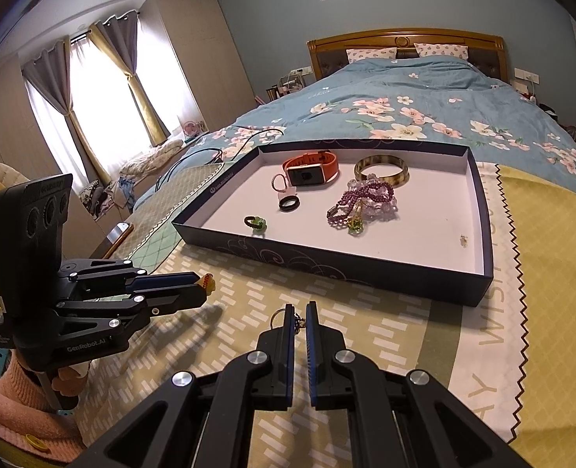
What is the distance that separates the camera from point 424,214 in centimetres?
18.9

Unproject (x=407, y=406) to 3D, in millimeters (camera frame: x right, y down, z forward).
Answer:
(38, 55, 55)

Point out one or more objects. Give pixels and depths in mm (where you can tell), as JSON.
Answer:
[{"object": "small key ring", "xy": [279, 317]}, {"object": "tray", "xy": [335, 265], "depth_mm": 157}]

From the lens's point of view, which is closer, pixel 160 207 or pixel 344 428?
pixel 344 428

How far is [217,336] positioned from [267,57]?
2.91 metres

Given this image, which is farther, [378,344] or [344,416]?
[378,344]

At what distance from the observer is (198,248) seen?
255mm

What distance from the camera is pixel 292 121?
36.84 inches

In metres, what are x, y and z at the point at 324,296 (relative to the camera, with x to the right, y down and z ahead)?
(0.025, 0.043, 0.163)

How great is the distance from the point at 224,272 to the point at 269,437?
0.15 m

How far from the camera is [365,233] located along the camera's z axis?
0.638ft

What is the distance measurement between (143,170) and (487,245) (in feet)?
7.64

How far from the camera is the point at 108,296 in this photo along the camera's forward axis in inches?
5.98

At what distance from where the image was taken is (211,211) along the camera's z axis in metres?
0.30

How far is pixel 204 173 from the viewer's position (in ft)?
1.45

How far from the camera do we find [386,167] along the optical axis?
10.27 inches

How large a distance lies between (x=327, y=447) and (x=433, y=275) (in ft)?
0.37

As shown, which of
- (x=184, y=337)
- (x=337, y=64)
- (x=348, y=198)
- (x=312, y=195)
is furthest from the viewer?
(x=337, y=64)
